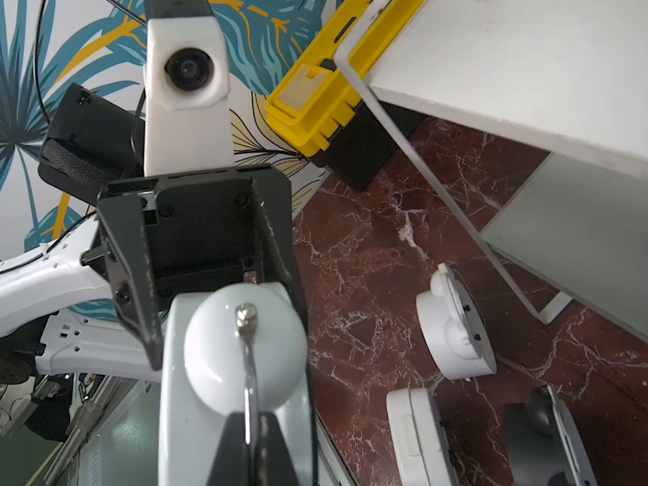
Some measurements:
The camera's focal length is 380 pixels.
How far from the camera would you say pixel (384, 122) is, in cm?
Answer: 23.7 cm.
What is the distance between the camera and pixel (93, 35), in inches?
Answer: 20.2 in.
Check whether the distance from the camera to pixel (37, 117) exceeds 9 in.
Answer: Yep.
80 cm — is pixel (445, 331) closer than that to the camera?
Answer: Yep.
